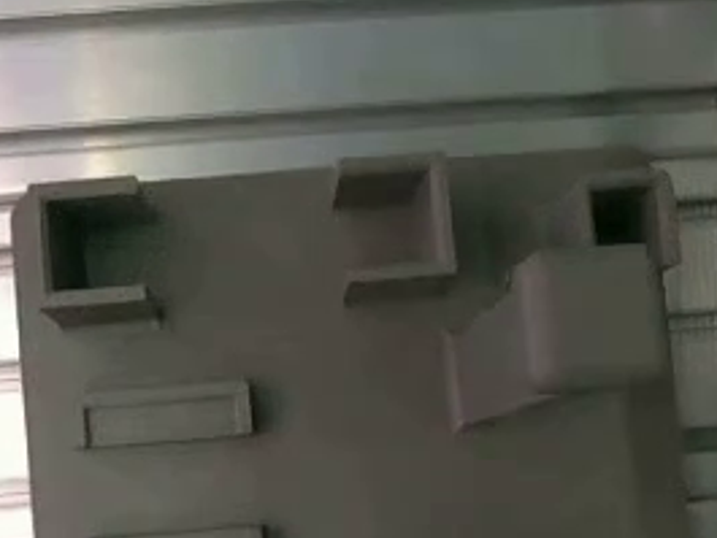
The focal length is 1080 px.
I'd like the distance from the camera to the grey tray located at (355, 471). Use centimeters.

35.0 cm

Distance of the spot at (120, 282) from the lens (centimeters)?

35.7 cm

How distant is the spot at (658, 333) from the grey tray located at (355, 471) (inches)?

5.9 in

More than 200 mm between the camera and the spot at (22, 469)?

yes

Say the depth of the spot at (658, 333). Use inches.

8.9 in

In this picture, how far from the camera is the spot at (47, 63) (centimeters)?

37.6 cm

